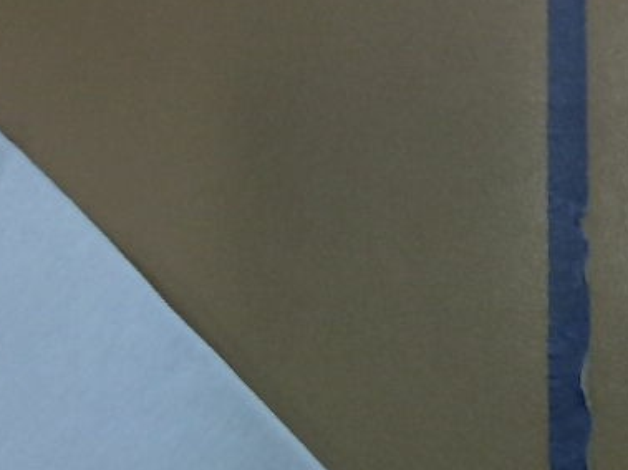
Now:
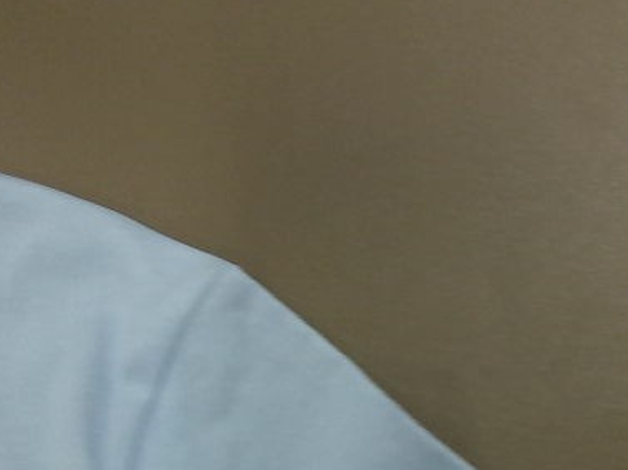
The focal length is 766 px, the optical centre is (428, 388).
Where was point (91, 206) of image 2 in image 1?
out of view
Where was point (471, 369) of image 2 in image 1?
[223, 238]
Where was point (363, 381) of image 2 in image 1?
[111, 244]
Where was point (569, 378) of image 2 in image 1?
[320, 251]
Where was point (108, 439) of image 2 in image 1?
out of view
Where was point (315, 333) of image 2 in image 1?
[68, 191]
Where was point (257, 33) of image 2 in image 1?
out of view
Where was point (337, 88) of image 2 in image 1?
out of view
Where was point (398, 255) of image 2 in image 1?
[165, 115]
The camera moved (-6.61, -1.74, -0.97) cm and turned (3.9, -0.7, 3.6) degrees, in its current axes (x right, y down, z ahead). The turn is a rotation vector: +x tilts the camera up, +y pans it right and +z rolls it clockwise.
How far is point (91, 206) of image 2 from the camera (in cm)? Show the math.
In image 1: out of view, so can't triangulate
Depth ≈ 25.0 cm
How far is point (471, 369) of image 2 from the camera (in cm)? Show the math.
In image 1: (223, 238)
Lens distortion: small
Corrected for the turn = (223, 238) rotated by (-3.9, 0.7, -3.6) degrees = (228, 305)
Disparity in x = 228 − 471 = -243 px
Pixels from centre = 228 − 428 = -200 px
Depth = (focal length × move right − pixels from centre × move ahead) ÷ disparity = (766 × (-6.61) − (-200) × (-0.97)) ÷ (-243) = (-5063.26 − 194) ÷ (-243) = -5257.26 ÷ (-243) = 21.6 cm
